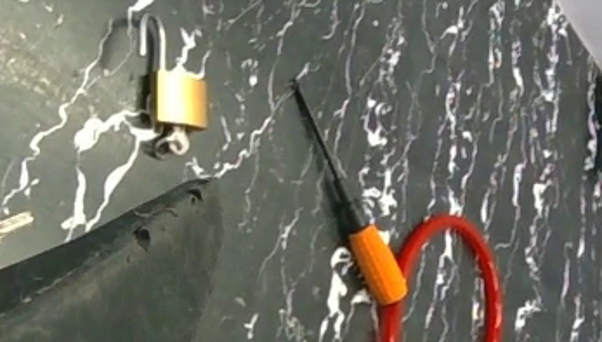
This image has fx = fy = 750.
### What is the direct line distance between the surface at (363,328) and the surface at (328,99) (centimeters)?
17.7

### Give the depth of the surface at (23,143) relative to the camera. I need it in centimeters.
41.3

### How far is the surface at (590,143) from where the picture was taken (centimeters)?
97.5

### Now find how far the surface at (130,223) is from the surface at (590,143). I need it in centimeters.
94.8

